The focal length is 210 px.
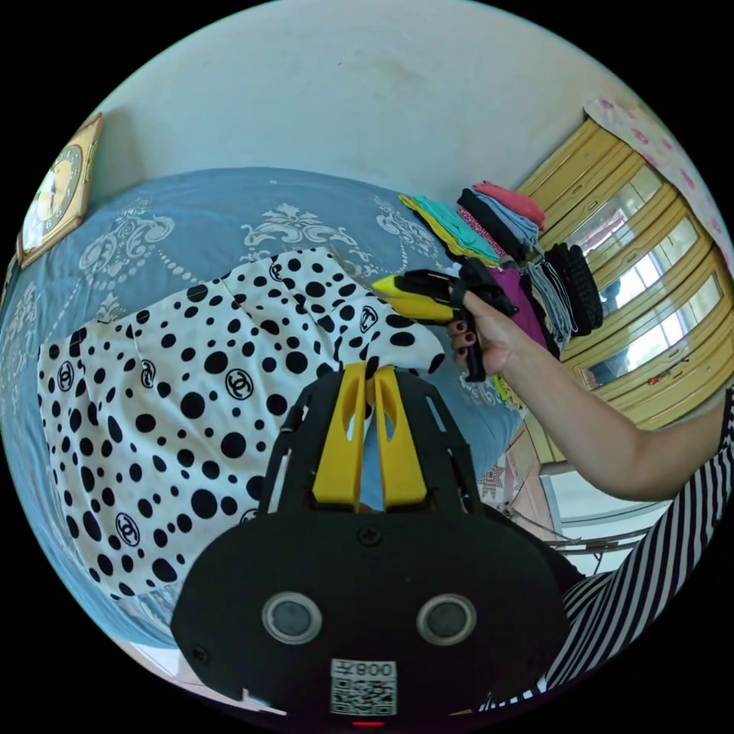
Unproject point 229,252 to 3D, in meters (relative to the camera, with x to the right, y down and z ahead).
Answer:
(-0.237, -0.202, 0.280)

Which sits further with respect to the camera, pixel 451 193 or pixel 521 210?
pixel 451 193

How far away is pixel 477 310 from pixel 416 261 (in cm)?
30.3

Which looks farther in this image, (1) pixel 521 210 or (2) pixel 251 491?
(1) pixel 521 210

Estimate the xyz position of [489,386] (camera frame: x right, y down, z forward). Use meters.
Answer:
(0.230, 0.026, 0.378)

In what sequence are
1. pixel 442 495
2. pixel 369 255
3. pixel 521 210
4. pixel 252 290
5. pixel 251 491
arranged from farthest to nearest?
pixel 521 210, pixel 369 255, pixel 252 290, pixel 251 491, pixel 442 495

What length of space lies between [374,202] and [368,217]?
5.44 inches

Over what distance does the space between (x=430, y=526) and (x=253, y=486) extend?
8.29 inches

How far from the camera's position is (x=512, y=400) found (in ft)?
1.282

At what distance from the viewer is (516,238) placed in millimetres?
752

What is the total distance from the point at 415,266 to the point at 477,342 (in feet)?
0.954

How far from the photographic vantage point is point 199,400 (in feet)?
0.633

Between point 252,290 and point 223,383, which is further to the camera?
point 252,290

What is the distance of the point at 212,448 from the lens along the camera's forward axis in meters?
0.183

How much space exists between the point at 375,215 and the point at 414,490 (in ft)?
2.033

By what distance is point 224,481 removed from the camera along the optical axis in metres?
0.173

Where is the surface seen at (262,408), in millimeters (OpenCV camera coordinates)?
(-124, 41, 225)

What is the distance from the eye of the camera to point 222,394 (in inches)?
8.18

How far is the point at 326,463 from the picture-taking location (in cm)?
7.1

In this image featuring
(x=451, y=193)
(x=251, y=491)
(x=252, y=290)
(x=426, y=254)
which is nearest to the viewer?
(x=251, y=491)

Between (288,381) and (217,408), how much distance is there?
0.297 feet

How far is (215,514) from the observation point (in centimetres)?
15.5

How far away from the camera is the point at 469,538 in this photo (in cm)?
4.4
